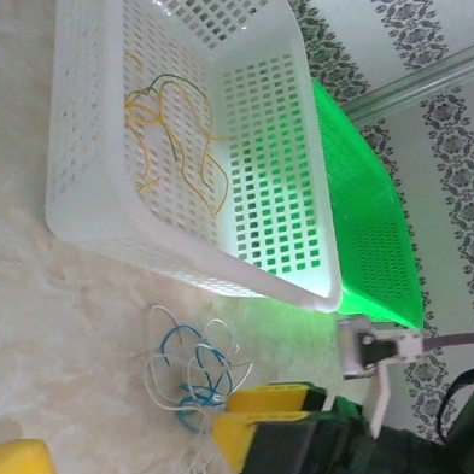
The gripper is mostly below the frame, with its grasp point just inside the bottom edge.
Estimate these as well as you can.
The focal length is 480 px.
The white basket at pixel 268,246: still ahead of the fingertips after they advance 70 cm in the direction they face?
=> no
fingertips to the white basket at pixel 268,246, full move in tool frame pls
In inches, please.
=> Shift 0.8 in left, 3.4 in down and 14.0 in forward.
